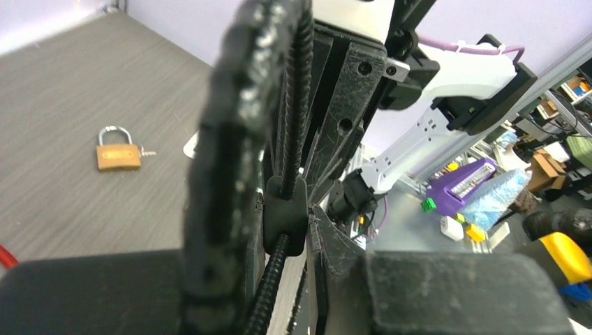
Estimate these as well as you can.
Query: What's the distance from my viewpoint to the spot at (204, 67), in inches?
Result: About 33.0 inches from the camera.
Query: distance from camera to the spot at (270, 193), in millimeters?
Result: Roughly 130 millimeters from the viewpoint.
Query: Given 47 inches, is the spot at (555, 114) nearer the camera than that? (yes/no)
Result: Yes.
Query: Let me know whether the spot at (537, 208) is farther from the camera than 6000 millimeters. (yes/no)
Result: No.
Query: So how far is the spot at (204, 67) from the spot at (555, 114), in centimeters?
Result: That's roughly 100.5 centimeters.
